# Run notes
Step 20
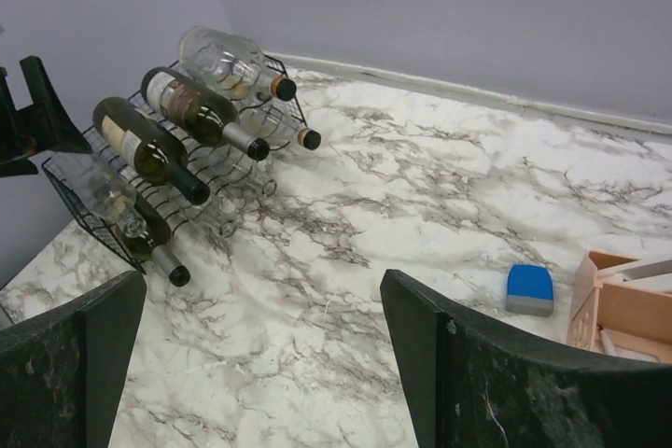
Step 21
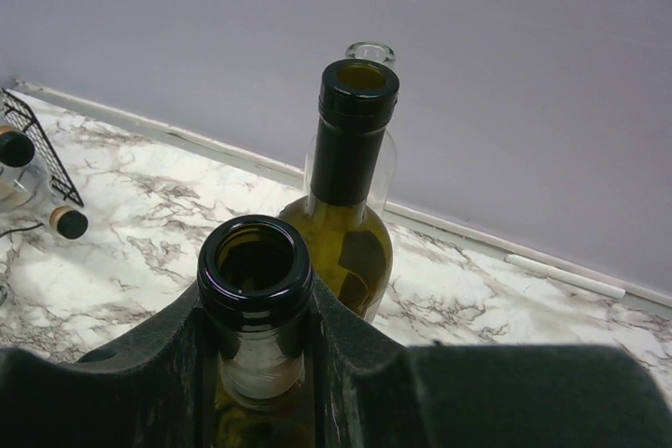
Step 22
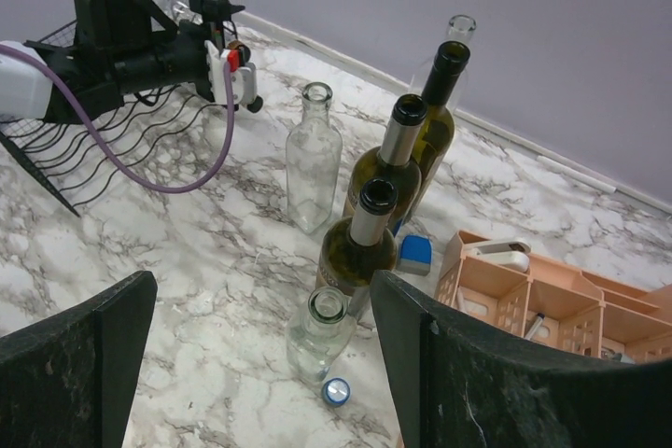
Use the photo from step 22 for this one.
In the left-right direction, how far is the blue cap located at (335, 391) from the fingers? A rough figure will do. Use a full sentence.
Lining my fingers up with the blue cap located at (335, 391) takes a sideways move of 3 inches right.
